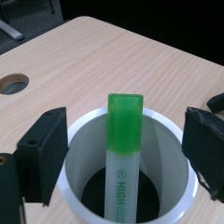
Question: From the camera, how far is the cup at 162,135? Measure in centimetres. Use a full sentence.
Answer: From the lens, the cup at 162,135 is about 15.1 centimeters away.

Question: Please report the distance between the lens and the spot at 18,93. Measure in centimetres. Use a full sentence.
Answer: The distance between the lens and the spot at 18,93 is 29.7 centimeters.

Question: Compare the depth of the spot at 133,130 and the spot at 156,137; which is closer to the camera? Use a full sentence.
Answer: Of the spot at 133,130 and the spot at 156,137, the one in front from the camera's view is the spot at 133,130.

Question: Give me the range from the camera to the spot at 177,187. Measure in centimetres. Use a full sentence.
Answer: The camera sees the spot at 177,187 at a depth of 14.6 centimeters.

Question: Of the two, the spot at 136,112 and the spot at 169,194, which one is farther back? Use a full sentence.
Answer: In this photo, of the spot at 136,112 and the spot at 169,194, the more distant one is the spot at 169,194.

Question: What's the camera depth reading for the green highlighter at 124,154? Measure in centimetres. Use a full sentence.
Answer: Judging by eye, the green highlighter at 124,154 is 14.1 centimeters from the camera.

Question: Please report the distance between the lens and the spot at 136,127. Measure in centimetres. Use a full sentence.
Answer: From the viewpoint of this photo, the spot at 136,127 is 13.7 centimeters away.

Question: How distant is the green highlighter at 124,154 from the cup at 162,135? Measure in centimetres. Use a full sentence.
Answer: Measured point to point, the cup at 162,135 and the green highlighter at 124,154 are 3.3 centimeters apart.

